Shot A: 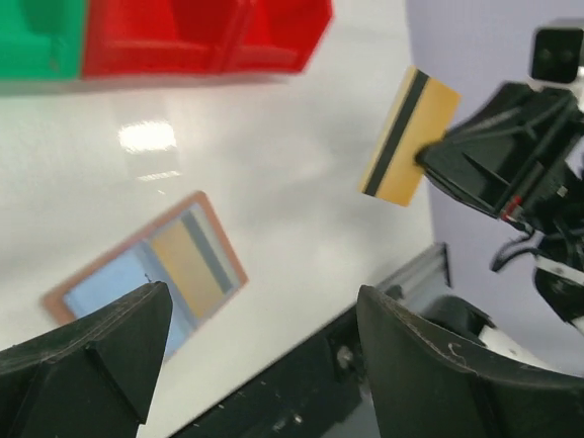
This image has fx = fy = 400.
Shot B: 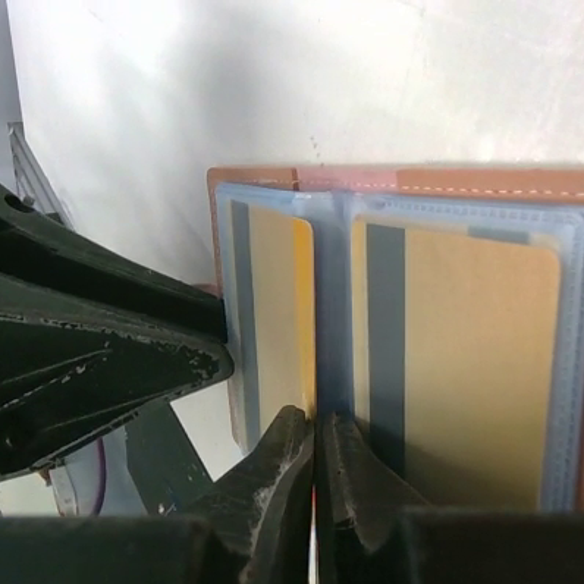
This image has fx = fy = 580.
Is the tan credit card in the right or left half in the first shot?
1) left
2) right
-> 2) right
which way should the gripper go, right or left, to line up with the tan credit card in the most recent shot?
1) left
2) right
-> 2) right
